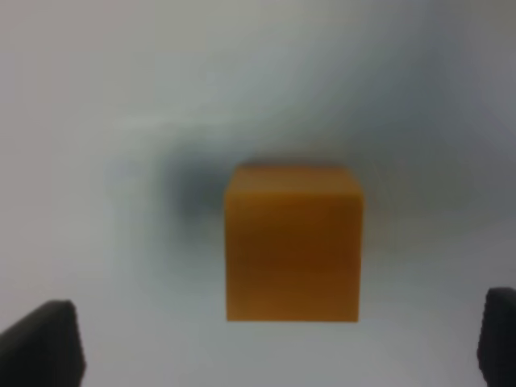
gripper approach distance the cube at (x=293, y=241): 2.2 cm
